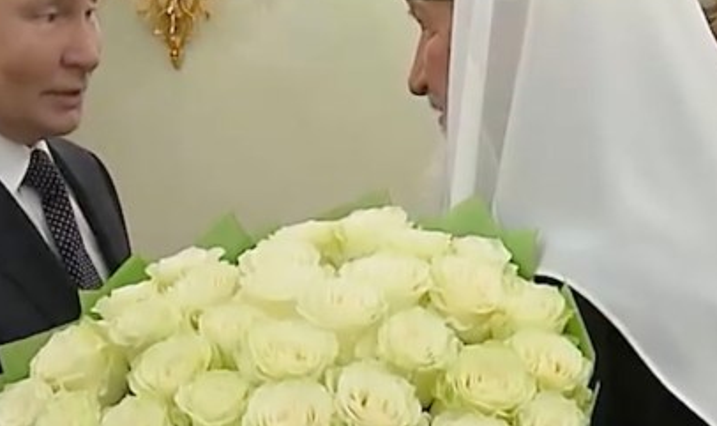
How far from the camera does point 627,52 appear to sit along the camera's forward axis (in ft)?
3.82

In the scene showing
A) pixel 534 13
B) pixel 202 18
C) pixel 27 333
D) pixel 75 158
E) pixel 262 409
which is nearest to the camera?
pixel 262 409

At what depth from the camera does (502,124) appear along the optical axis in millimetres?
1209

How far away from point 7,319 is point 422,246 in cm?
66

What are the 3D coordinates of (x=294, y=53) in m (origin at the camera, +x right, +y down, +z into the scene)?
(-0.14, -0.35, 3.22)

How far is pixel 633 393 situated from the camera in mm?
1083

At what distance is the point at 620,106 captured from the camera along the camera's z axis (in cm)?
115

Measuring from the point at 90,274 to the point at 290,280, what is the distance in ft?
2.63

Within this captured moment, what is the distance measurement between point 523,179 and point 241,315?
32cm

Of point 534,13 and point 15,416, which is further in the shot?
point 534,13

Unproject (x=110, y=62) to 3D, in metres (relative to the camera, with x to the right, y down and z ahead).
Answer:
(-0.55, -0.33, 3.24)

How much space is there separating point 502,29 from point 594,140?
0.43ft

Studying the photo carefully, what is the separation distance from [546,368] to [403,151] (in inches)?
92.0

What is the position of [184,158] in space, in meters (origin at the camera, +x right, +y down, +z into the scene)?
(-0.39, -0.12, 3.27)

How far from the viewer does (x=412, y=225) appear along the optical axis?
3.55 ft

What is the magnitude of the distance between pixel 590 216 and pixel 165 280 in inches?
12.9

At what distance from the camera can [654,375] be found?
108cm

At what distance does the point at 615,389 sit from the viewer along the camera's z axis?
1.08m

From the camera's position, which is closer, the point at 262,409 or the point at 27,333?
the point at 262,409

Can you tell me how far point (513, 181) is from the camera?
1169mm

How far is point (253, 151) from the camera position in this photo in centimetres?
326

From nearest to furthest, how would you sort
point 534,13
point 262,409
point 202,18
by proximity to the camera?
point 262,409
point 534,13
point 202,18

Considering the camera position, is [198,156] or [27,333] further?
[198,156]
